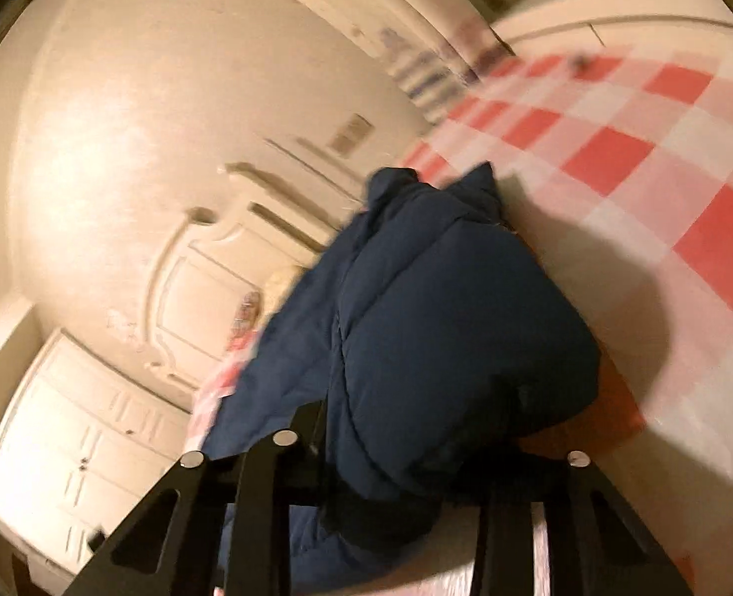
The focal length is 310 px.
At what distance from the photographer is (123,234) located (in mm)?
1223

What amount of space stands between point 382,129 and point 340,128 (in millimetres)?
162

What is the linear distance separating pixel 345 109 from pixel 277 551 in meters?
1.235

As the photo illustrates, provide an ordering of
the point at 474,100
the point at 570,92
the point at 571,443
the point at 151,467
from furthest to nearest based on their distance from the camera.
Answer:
the point at 151,467, the point at 474,100, the point at 570,92, the point at 571,443

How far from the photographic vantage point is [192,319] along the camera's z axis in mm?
1504

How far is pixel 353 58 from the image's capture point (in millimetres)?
889

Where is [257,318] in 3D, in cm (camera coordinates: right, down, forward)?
(-43.6, 8.0, 117.5)

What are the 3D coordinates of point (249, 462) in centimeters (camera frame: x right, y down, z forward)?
(-3.1, 4.3, 6.9)

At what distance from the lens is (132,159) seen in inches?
39.98

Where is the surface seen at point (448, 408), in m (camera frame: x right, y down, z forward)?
(0.022, 0.029, 0.075)

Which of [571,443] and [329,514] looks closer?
[329,514]

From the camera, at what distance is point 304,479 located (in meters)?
0.069

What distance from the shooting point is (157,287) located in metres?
1.366

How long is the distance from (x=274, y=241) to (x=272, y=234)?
32 mm

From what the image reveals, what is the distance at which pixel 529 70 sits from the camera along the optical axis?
29.4 cm

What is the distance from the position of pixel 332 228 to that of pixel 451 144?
3.121 feet

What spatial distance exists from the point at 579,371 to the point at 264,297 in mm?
1265

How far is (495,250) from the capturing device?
0.333ft

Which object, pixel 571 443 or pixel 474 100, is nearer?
pixel 571 443

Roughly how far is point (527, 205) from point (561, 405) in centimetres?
16.3

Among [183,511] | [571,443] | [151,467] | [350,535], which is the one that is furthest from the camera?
[151,467]

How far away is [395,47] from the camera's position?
63.7cm
